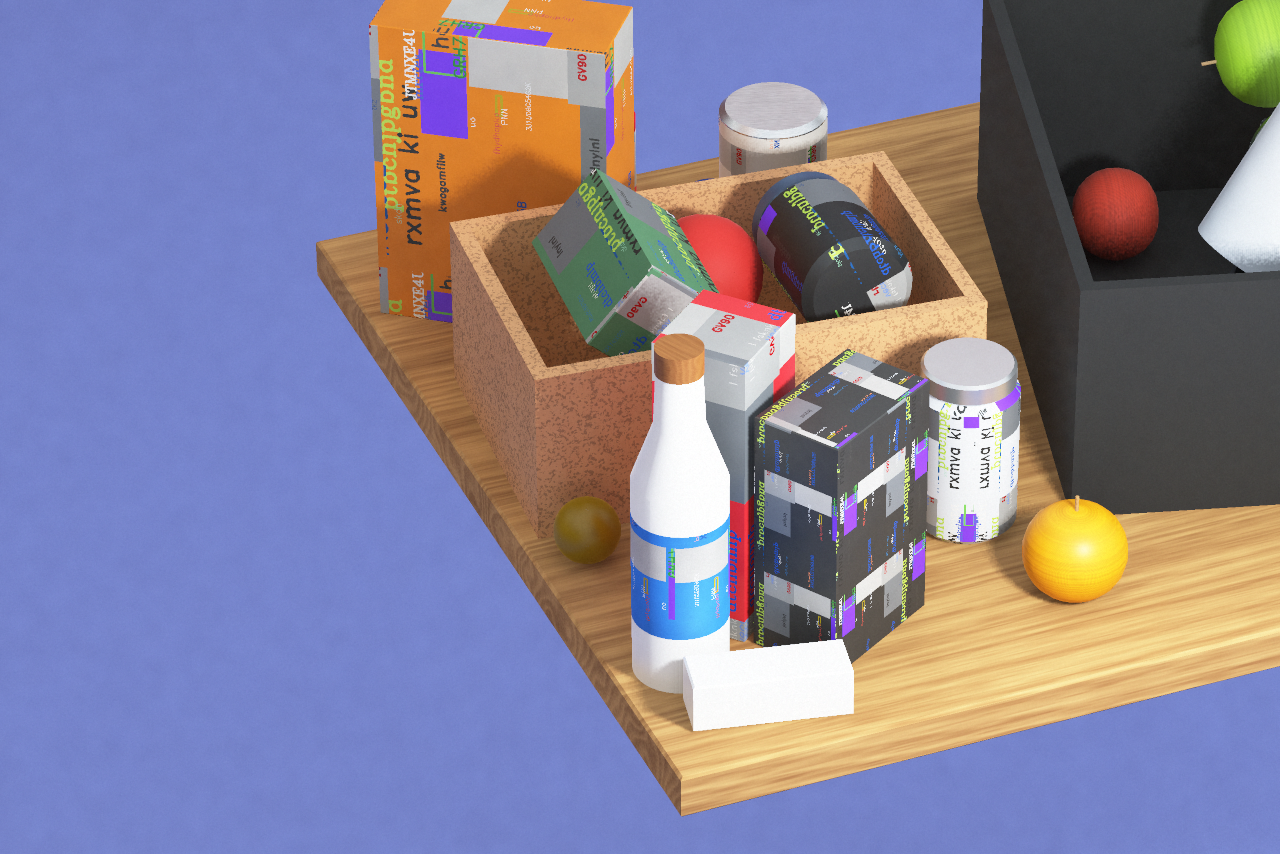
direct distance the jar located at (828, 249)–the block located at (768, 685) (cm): 33
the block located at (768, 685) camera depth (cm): 323
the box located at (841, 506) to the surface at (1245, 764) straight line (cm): 151
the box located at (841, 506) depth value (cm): 322
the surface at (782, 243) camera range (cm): 346
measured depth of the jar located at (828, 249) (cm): 342
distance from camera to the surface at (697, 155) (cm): 553
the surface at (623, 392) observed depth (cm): 337
